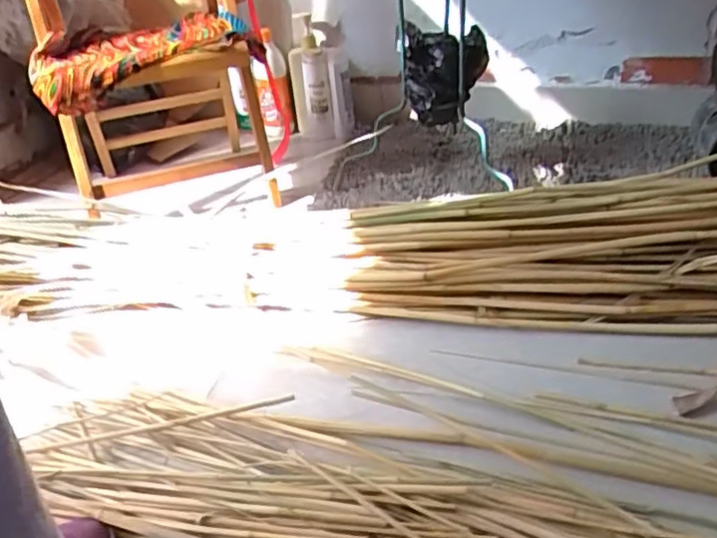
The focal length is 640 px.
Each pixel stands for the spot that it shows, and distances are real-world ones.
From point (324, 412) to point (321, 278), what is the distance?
185 millimetres

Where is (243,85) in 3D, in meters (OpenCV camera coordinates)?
(-0.231, -0.370, 1.298)

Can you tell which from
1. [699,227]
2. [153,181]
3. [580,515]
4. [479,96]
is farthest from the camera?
[479,96]

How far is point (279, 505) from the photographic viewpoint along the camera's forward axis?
1.968 feet

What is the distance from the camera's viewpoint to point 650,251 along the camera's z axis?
2.500ft

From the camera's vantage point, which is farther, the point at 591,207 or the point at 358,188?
the point at 358,188

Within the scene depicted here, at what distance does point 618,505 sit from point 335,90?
998 mm

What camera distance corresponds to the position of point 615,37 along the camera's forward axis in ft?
4.010

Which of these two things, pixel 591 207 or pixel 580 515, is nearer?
pixel 580 515

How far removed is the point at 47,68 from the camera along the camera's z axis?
87.1 centimetres

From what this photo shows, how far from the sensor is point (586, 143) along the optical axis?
3.972 ft

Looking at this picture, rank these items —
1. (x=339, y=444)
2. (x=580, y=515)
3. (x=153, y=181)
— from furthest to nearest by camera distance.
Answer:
(x=153, y=181) > (x=339, y=444) > (x=580, y=515)

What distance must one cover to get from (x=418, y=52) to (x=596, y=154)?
395 mm

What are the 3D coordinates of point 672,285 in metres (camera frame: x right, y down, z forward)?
(0.373, 0.020, 0.765)

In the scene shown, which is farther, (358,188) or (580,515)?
(358,188)

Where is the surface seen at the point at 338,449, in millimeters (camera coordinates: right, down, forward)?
(-20, 185, 658)

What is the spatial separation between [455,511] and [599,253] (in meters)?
0.364

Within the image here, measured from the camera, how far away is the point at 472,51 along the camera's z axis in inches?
40.72

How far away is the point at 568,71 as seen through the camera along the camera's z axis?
49.57 inches

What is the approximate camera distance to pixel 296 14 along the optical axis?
130.2 centimetres

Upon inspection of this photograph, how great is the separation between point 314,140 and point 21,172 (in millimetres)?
585

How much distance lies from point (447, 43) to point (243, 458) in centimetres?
70.6

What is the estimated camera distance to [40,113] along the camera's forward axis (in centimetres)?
121.2
